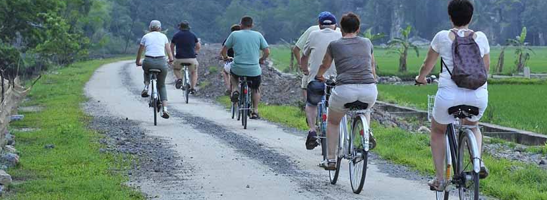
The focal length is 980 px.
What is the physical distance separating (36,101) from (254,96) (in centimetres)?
1094

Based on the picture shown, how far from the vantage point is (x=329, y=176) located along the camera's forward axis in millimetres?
10144

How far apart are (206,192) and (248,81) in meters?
7.16

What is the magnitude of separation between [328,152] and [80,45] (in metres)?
65.2

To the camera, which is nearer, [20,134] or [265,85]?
[20,134]

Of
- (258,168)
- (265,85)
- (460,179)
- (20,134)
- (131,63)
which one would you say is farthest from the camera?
(131,63)

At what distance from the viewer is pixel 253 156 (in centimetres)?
1241

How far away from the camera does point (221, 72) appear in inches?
1389

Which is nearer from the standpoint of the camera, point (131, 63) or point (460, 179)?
point (460, 179)

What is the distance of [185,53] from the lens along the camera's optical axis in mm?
20445

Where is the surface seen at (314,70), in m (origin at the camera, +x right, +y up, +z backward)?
(0.47, 0.34, -11.12)

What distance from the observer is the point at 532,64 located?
236 ft

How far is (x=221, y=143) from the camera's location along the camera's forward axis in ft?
45.7

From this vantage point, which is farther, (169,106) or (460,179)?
(169,106)

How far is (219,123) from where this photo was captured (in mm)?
17469

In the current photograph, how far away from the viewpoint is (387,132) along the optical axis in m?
15.6

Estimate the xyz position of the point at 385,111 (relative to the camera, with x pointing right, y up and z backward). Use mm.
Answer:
(2803, -279, -24441)

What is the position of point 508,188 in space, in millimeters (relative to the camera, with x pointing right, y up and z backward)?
(2229, -838, -9273)

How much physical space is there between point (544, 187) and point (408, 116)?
13.7 metres

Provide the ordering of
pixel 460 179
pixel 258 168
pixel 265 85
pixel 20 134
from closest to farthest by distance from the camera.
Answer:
pixel 460 179 < pixel 258 168 < pixel 20 134 < pixel 265 85

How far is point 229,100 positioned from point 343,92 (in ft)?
47.8

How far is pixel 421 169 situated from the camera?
1119 centimetres

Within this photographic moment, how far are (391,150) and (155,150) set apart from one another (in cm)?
313
